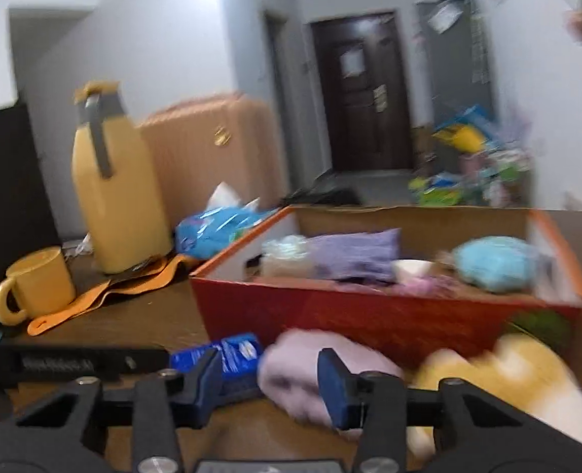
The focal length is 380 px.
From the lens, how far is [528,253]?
0.348 meters

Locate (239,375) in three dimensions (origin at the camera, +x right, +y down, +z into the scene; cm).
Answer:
(-3.7, 10.0, 25.8)

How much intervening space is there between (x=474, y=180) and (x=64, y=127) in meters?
3.826

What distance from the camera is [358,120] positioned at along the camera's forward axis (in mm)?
4529

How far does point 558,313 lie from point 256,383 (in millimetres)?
221

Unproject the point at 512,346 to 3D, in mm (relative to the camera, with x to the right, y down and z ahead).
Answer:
(134, 63, 192)

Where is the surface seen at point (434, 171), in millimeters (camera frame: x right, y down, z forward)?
(1222, -567, 3038)

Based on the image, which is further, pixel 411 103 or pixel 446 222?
pixel 411 103

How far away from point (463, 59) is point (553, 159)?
1.512 metres

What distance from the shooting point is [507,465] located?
0.048 meters

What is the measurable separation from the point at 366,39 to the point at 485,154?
2865 mm

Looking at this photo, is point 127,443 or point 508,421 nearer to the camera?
point 508,421

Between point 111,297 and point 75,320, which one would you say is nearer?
point 75,320

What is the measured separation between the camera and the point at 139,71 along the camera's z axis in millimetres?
2867

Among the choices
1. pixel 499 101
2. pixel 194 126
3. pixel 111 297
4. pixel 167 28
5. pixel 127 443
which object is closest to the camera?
pixel 127 443

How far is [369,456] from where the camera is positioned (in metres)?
0.058

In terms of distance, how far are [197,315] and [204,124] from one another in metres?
0.340

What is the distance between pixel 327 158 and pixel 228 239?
4.496 metres

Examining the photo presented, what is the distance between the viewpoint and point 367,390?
0.093 metres

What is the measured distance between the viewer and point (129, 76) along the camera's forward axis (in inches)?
114.76

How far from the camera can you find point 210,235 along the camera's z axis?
526 millimetres

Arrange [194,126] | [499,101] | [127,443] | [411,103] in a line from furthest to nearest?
[411,103] → [499,101] → [194,126] → [127,443]

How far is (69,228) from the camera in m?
3.842
